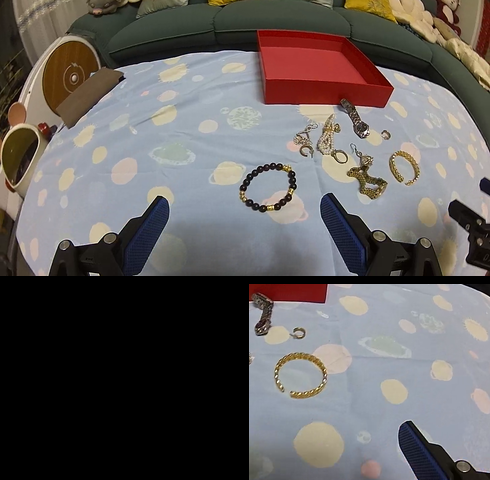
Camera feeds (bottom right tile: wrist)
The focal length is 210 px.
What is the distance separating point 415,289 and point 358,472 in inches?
13.83

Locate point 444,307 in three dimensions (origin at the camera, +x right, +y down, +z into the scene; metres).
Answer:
(0.158, -0.142, 0.378)

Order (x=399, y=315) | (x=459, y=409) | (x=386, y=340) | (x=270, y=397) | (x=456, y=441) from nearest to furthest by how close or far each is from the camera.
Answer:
(x=270, y=397)
(x=456, y=441)
(x=459, y=409)
(x=386, y=340)
(x=399, y=315)

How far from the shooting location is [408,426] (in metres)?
0.112

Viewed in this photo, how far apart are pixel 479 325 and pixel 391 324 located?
223 millimetres

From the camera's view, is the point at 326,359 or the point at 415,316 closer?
the point at 326,359

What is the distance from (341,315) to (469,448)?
0.254 m

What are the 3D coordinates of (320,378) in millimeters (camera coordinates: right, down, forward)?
(-54, -4, 226)

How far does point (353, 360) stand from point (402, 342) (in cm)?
8.4

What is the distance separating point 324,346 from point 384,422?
4.63 inches

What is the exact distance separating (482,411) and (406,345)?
0.148 metres

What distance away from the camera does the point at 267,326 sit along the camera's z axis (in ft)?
0.771

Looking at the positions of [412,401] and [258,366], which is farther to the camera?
[412,401]

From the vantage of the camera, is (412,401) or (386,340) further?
(386,340)

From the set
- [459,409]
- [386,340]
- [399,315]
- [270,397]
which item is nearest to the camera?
[270,397]

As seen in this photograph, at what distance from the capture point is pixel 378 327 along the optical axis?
0.294 meters

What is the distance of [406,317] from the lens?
324 millimetres

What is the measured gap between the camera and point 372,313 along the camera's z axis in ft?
1.009

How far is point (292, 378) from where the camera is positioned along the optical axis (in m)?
0.216

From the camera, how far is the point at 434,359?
0.951 ft

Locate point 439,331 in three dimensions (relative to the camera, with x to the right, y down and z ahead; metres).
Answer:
(0.124, -0.081, 0.331)

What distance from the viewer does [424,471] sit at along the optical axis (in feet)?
0.290

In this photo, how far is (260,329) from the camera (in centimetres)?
23.1
